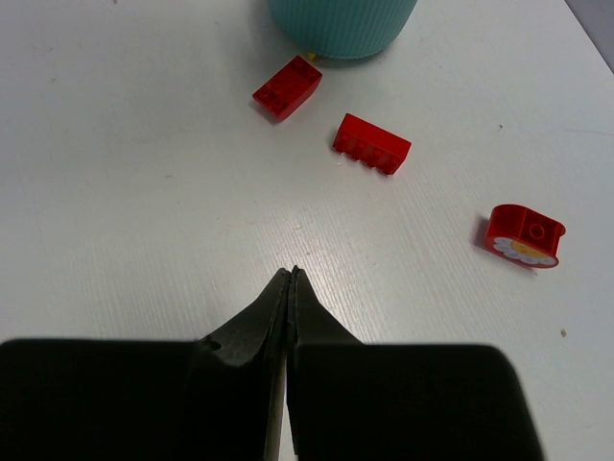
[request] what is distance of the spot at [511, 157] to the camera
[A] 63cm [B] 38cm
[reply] [B] 38cm
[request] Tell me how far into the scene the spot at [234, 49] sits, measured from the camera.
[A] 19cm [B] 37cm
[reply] [B] 37cm
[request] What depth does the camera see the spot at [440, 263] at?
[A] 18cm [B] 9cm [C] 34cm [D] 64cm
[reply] [C] 34cm
